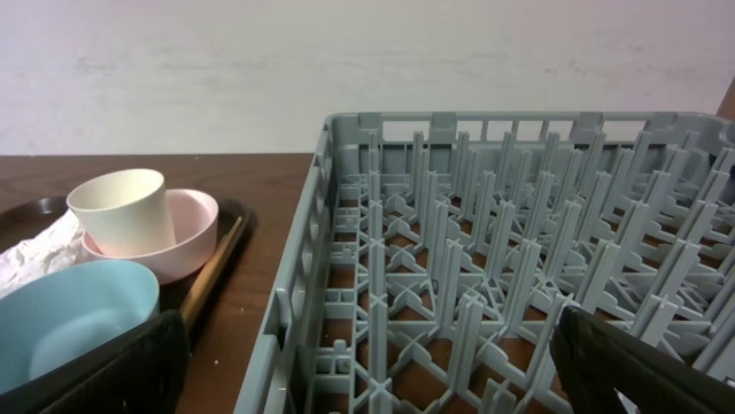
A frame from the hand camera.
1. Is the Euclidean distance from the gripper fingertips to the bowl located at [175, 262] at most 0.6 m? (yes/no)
Yes
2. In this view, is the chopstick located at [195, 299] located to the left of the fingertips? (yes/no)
Yes
